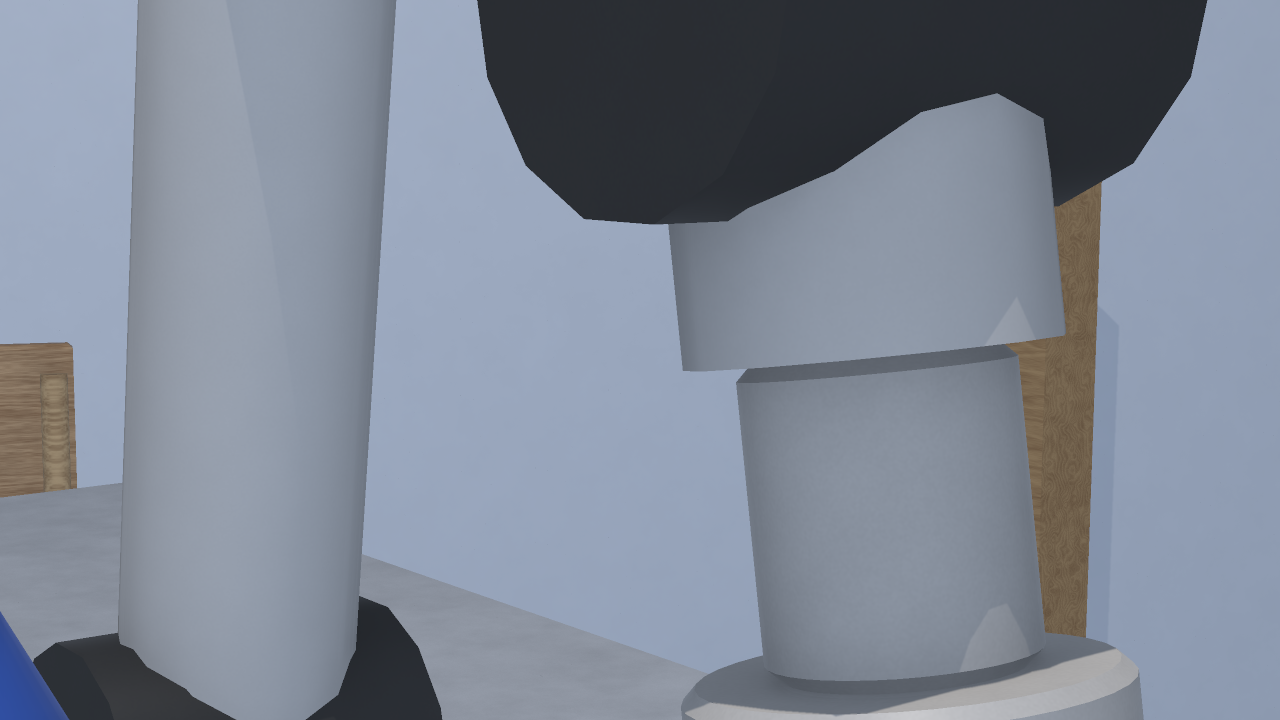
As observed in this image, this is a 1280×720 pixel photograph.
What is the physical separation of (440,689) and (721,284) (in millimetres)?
984

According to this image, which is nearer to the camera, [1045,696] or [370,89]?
[1045,696]

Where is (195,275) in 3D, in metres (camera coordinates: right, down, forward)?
(-0.119, -0.023, 0.554)

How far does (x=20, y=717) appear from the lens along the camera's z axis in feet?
1.313

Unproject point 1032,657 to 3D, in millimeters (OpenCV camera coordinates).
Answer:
(69, 52, 365)

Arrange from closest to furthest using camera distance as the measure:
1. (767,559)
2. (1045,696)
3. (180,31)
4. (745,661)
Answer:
(1045,696) → (767,559) → (745,661) → (180,31)

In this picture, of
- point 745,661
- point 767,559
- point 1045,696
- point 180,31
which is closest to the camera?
point 1045,696

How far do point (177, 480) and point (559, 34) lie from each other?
0.253m

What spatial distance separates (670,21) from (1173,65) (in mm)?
97

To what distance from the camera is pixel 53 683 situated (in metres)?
0.603

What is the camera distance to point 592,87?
35.5 cm

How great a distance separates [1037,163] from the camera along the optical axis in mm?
358

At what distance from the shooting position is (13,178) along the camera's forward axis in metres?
2.540

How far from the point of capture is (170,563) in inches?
22.67

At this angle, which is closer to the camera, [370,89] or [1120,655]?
[1120,655]

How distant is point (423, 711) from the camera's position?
2.018ft

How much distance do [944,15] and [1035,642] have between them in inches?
4.39

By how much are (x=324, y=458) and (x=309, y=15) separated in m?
0.123

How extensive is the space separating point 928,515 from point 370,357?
27.2 cm

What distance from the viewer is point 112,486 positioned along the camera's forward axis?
195.1cm

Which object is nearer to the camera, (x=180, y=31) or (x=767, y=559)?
(x=767, y=559)

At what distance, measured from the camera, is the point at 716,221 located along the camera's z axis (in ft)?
1.153

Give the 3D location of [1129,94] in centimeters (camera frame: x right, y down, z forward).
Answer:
(8.7, -4.7, 36.8)
